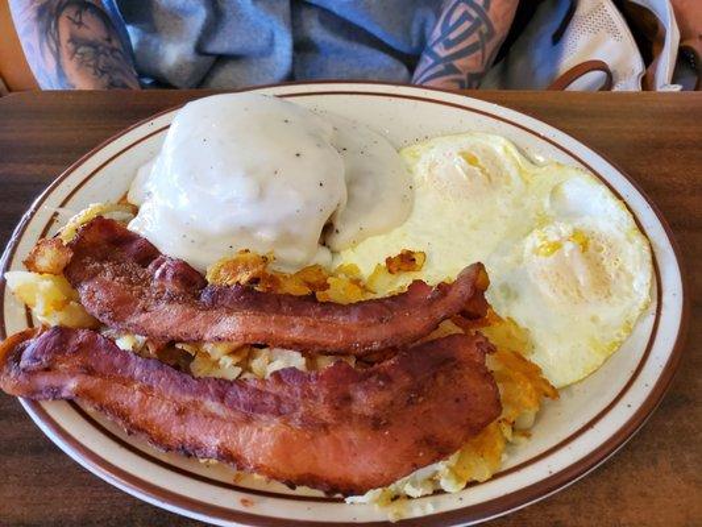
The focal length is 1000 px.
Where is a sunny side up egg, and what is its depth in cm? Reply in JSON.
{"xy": [524, 247], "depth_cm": 39.4}
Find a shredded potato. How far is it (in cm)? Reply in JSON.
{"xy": [266, 361], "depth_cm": 34.6}
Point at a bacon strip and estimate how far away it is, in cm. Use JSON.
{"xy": [239, 308], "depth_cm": 34.6}
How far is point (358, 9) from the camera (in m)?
0.51
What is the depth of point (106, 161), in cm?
43.0
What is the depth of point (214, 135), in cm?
39.6
